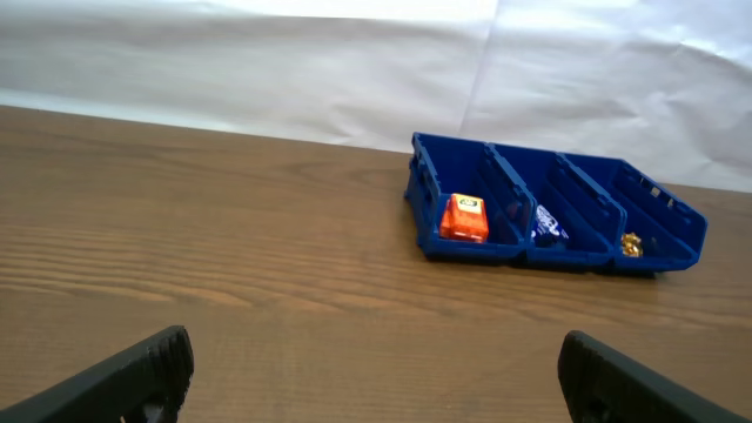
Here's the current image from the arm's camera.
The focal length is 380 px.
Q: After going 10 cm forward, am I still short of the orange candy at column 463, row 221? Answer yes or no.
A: Yes
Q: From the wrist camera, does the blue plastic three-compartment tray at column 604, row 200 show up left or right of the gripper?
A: right
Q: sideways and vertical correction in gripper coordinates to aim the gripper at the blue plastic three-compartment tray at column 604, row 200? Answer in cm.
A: 22.7 to the right, 9.1 down
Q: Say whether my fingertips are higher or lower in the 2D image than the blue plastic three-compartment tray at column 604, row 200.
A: Lower
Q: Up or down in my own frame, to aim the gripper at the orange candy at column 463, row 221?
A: down
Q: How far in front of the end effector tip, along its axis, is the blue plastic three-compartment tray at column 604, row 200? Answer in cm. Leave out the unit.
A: 30.2
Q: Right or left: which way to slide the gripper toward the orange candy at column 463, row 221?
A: right
